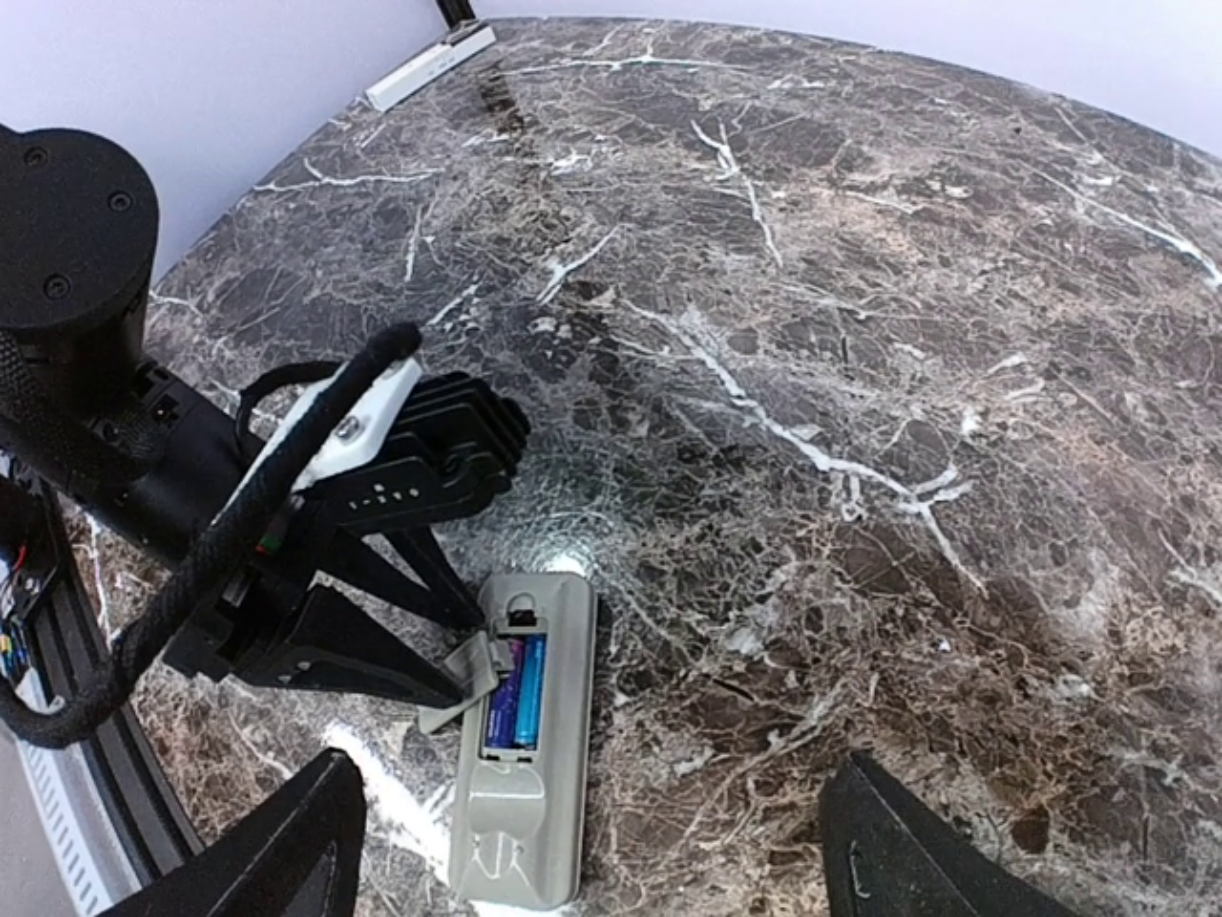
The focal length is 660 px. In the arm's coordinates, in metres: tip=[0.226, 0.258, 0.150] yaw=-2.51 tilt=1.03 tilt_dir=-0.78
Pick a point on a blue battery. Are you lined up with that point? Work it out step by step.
Blue battery: at (537, 644)
Going straight down, the gripper lands at: (703, 810)
Offset right in the picture ≈ -0.056 m
Offset up in the picture ≈ 0.064 m
Picture right, in the arm's axes = (cos(yaw), sin(yaw)) = (cos(-2.51), sin(-2.51)) = (-0.807, -0.590)
Picture up, in the arm's axes = (-sin(yaw), cos(yaw)) = (0.590, -0.807)
Move = offset right × picture right + offset up × picture up = -0.056 × (-0.807, -0.590) + 0.064 × (0.590, -0.807) = (0.083, -0.019) m
New position = tip + move = (0.226, 0.258) + (0.083, -0.019) = (0.309, 0.239) m
Length of the move = √(0.083² + (-0.019)²) = 0.085 m
Lined up (within 0.02 m)? 0.085 ≥ 0.02, so no
